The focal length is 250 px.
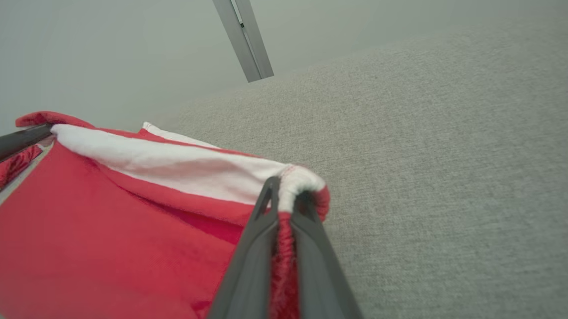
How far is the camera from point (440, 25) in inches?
21.93

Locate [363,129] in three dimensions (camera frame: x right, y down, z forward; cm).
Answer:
(6.2, -2.4, 19.3)

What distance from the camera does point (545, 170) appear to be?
0.423 feet

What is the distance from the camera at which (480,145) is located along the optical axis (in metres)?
0.15

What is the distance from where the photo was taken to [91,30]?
1.927 feet

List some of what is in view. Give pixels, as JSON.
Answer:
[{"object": "garment", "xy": [106, 235]}]

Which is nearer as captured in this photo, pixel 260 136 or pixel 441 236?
pixel 441 236

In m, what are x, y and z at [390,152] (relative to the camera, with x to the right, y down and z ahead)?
(0.072, -0.005, 0.168)

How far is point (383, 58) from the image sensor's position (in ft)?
0.92

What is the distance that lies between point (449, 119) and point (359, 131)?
0.06 metres

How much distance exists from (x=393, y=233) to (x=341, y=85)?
173 millimetres

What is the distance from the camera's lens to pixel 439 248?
11.8 cm

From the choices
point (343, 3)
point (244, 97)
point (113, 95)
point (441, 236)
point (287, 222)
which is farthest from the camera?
point (113, 95)

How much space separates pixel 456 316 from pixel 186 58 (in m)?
0.70

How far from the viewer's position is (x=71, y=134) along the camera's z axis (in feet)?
0.64

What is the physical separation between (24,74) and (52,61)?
4.86 inches

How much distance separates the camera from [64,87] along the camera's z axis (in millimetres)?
689

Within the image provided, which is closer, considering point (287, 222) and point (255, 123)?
point (287, 222)
